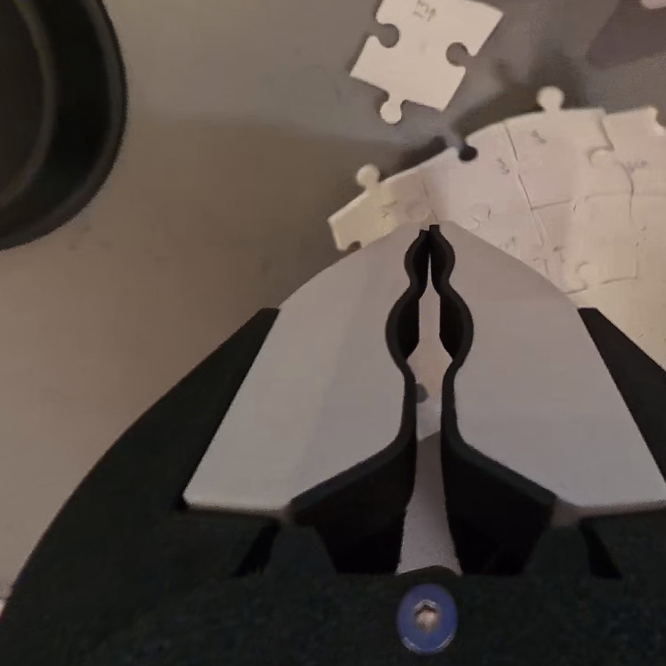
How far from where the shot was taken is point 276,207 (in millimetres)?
142

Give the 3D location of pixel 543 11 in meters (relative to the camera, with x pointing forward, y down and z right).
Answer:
(0.113, -0.084, 0.055)

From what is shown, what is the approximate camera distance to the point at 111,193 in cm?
14.1

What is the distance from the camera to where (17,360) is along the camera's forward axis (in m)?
0.165

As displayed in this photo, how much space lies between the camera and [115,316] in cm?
15.8

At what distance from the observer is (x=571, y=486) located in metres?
0.063

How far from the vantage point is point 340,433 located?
0.075 m

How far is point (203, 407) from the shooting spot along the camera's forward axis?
0.273 ft

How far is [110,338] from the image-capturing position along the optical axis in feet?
0.531

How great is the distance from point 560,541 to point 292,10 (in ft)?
0.404

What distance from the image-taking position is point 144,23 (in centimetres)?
12.0

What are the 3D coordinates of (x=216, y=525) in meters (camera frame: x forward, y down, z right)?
(0.069, 0.022, -0.012)

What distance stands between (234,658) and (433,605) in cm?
1.9

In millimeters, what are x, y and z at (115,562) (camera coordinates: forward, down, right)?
(67, 25, -23)
